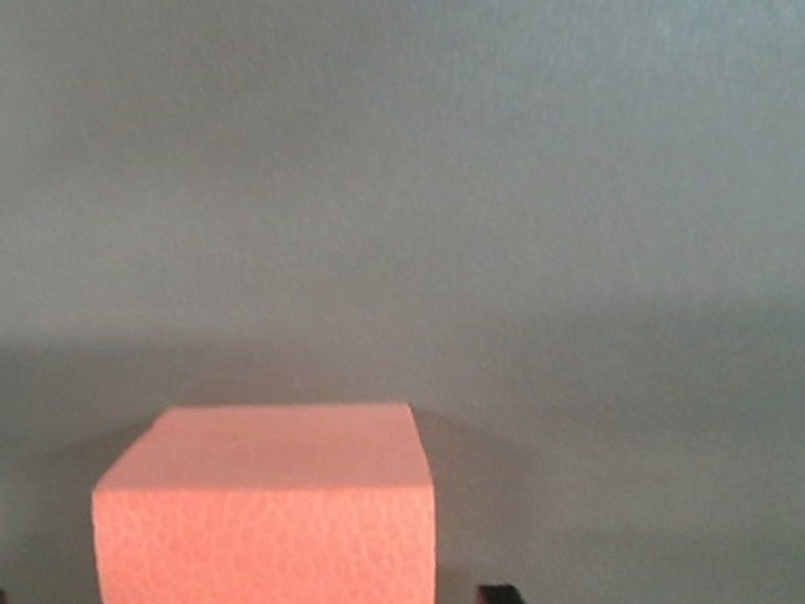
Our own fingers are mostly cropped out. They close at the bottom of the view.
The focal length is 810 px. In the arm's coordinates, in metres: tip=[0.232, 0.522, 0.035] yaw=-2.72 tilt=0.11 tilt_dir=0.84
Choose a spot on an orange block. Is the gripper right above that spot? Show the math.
Orange block: at (264, 509)
Spot straight below the gripper: (246, 598)
Offset right in the picture ≈ 0.007 m
Offset up in the picture ≈ 0.029 m
Picture right, in the arm's axes = (cos(yaw), sin(yaw)) = (cos(-2.72), sin(-2.72)) = (-0.912, -0.409)
Picture up, in the arm's axes = (-sin(yaw), cos(yaw)) = (0.409, -0.912)
Move = offset right × picture right + offset up × picture up = 0.007 × (-0.912, -0.409) + 0.029 × (0.409, -0.912) = (0.005, -0.029) m
Goal = tip + move = (0.232, 0.522) + (0.005, -0.029) = (0.237, 0.493) m
Length of the move = √(0.005² + (-0.029)²) = 0.029 m
Lined up (within 0.02 m)? 0.029 ≥ 0.02, so no
